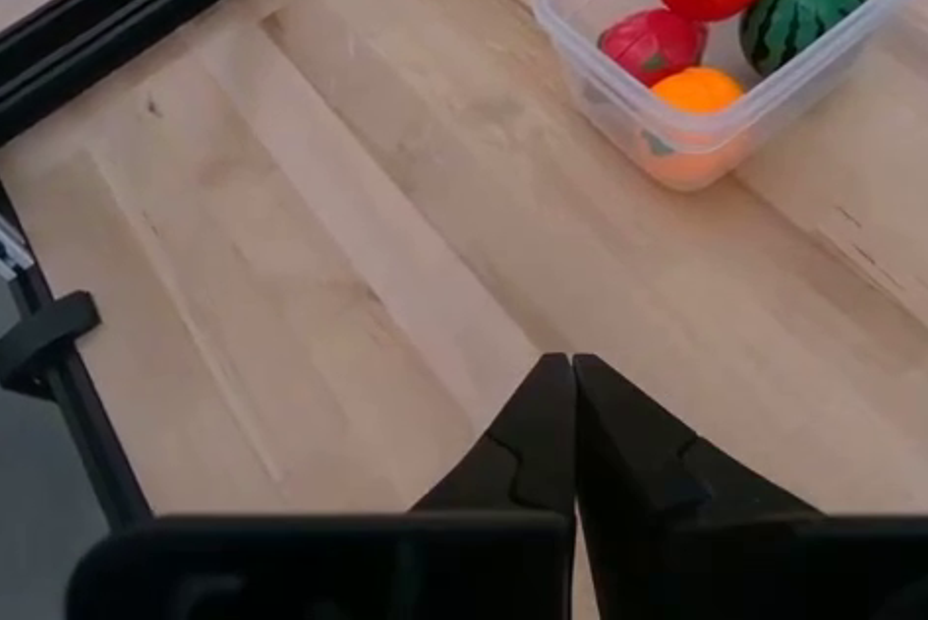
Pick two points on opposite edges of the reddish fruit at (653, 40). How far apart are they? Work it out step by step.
Actual span ≈ 3.5 cm
Endpoints: (640, 12), (669, 73)
Span in pixels = √((669 − 640)² + (73 − 12)²) = 68 px
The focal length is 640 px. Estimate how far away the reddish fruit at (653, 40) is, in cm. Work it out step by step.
Depth = focal length × actual span ÷ span in pixels = 640 × 3.5 ÷ 68 = 32.9 cm
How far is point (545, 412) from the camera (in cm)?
8.0
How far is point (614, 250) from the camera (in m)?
0.327
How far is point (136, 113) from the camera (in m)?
0.425
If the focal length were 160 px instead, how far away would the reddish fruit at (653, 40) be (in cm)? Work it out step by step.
Depth = focal length × actual span ÷ span in pixels = 160 × 3.5 ÷ 68 = 8.2 cm
